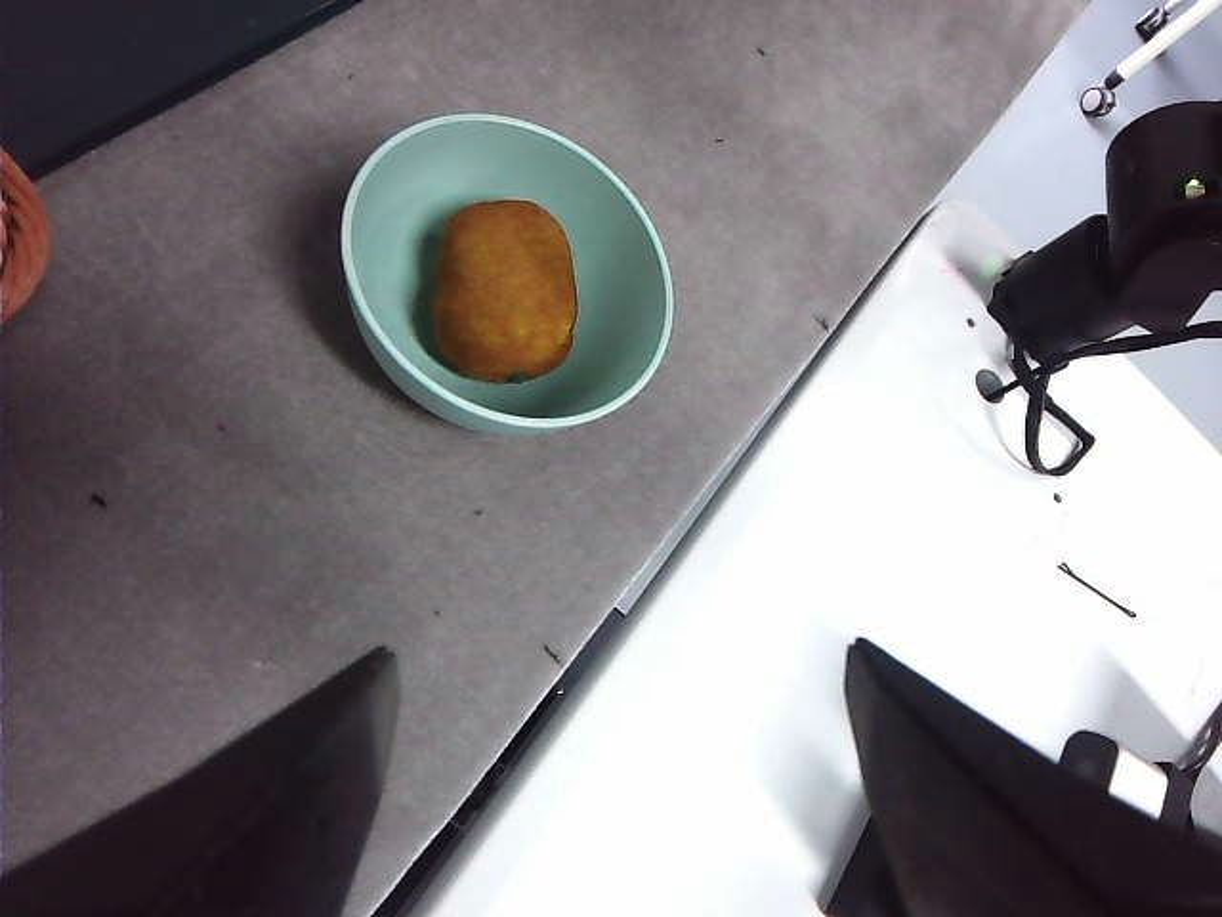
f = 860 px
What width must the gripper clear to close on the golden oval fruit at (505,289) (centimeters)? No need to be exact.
5 cm

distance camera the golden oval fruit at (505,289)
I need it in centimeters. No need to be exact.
31 cm

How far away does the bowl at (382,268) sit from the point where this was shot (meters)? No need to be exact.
0.33 m

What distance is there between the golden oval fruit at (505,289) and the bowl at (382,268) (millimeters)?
54 mm

